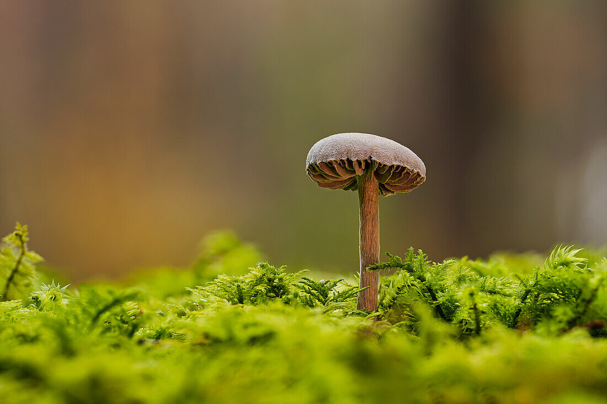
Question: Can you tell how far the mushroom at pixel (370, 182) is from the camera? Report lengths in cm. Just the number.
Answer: 11.0

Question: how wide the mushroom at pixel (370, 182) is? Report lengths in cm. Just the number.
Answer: 2.8

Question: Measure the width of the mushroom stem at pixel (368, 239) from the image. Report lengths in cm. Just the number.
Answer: 0.5

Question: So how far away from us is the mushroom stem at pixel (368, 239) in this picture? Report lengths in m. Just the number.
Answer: 0.109

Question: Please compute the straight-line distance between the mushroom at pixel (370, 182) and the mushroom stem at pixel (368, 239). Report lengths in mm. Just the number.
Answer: 16

